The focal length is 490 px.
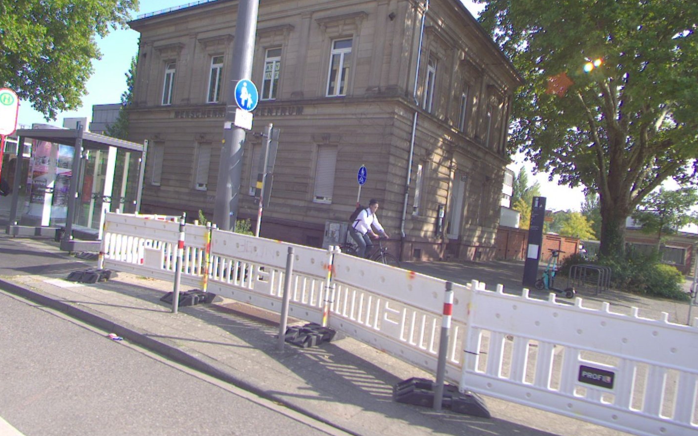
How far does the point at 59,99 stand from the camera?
29563 mm

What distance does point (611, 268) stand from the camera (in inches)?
860

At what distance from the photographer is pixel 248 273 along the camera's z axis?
666 cm

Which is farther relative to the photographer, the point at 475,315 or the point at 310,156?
the point at 310,156

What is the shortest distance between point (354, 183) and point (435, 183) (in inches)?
161

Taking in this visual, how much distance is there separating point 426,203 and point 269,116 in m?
7.16

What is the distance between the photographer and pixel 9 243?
34.7 ft

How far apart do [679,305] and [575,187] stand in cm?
1548

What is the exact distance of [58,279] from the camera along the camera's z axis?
25.0 feet

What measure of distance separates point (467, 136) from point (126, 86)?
35989mm

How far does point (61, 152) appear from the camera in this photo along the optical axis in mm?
12868

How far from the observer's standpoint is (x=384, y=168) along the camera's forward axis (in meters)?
16.6

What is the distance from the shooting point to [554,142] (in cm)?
2912

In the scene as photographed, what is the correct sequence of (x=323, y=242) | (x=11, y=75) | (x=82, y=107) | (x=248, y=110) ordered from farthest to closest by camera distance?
1. (x=82, y=107)
2. (x=11, y=75)
3. (x=323, y=242)
4. (x=248, y=110)

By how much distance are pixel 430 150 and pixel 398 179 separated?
257 centimetres

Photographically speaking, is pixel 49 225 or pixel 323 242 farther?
pixel 323 242

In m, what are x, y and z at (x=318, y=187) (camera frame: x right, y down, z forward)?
(-1.15, -1.12, 18.43)

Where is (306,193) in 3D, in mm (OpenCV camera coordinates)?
(-1626, -888, 18308)

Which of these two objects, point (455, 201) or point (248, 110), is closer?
point (248, 110)

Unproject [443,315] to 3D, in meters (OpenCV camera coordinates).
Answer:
(0.89, 0.89, 4.65)

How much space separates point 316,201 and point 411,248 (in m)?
3.95

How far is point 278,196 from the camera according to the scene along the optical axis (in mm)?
19037

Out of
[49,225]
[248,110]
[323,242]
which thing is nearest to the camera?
[248,110]
